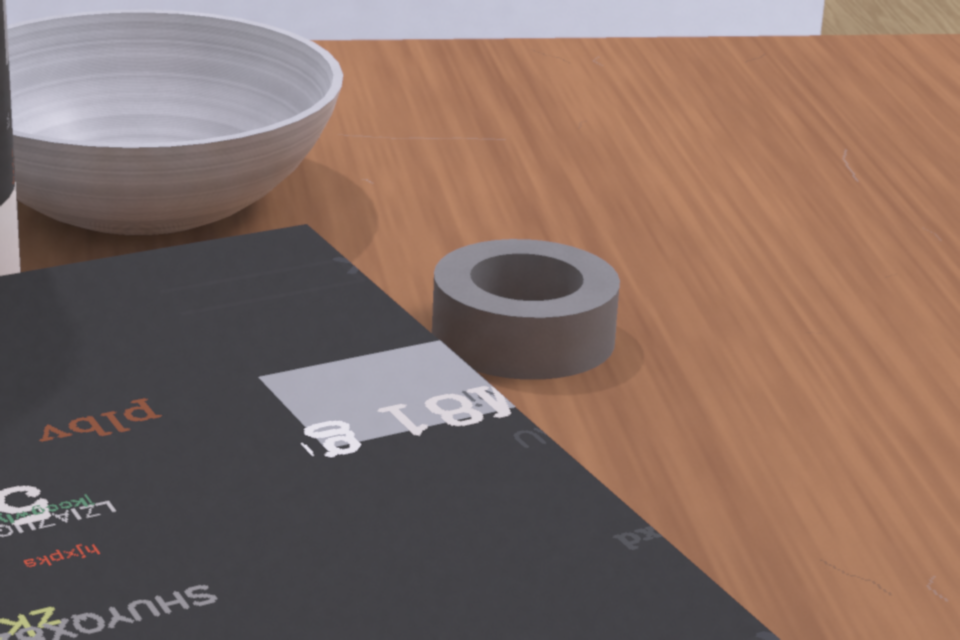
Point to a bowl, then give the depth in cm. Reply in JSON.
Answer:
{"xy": [160, 102], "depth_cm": 72.6}

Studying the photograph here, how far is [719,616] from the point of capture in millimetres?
431

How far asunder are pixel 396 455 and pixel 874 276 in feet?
0.760

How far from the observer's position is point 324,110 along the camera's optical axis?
2.151 ft

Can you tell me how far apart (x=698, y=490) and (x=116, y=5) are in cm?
249.2

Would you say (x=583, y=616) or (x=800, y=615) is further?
(x=800, y=615)

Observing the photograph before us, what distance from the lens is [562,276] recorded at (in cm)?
61.8

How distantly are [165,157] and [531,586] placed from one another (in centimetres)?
23.2

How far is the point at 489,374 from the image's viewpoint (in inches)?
23.29

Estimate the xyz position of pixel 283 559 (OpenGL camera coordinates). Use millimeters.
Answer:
(-40, -49, -442)

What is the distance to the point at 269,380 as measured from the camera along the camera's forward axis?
513mm

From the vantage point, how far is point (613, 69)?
82.6 centimetres

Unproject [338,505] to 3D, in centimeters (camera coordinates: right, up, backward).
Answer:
(-3.0, -4.0, -46.3)

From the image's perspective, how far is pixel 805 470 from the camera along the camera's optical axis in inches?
21.72

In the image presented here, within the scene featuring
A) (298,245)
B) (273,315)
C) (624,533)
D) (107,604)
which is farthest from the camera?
(298,245)

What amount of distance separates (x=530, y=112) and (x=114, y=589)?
0.384m

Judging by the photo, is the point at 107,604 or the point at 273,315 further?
the point at 273,315

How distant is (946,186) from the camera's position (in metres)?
0.733
